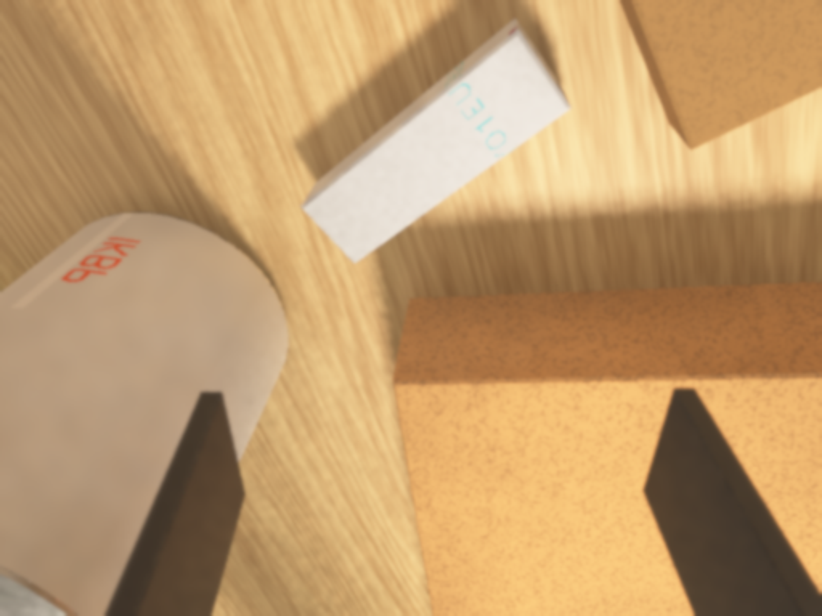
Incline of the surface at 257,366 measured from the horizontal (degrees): 90
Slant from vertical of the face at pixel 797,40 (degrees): 90
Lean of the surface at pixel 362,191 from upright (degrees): 90
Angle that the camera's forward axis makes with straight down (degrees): 34
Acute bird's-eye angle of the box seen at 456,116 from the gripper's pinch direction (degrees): 40
